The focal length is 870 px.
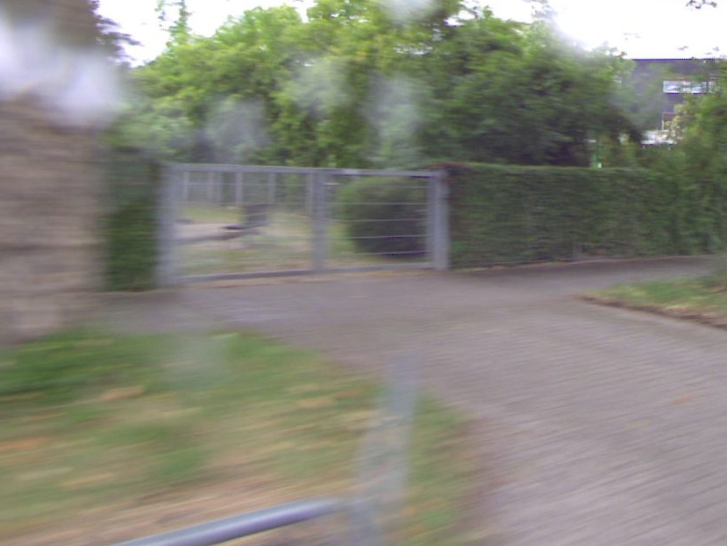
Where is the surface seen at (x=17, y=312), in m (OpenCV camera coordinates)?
(-1.81, 0.18, 4.94)

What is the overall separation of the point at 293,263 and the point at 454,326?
4144 millimetres

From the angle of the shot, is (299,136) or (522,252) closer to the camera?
(522,252)

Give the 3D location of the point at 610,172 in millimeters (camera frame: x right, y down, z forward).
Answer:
(3767, -1452, 12840)

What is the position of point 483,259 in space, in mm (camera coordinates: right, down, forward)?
(1641, -180, 11708)

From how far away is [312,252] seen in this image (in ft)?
41.6

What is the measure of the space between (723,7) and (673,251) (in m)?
5.22

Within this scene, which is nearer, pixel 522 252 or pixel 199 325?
pixel 199 325

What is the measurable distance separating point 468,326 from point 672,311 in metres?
2.23

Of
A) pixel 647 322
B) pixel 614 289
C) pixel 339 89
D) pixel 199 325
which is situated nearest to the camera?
pixel 199 325

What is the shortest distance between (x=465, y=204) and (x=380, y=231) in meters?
1.87

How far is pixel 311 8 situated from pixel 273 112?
6098 mm

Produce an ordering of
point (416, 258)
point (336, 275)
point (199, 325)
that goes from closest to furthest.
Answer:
point (199, 325) → point (336, 275) → point (416, 258)

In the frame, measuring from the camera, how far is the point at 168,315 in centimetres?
775

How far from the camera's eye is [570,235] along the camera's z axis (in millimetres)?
12549

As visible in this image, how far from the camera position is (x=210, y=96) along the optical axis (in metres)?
25.9

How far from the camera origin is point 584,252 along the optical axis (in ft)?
41.8

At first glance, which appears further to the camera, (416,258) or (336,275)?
(416,258)

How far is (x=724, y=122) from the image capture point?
15.1 m

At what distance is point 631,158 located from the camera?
46.0ft

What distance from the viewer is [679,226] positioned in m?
13.9

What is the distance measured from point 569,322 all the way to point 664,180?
6.73m

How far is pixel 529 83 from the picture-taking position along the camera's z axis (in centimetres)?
1568
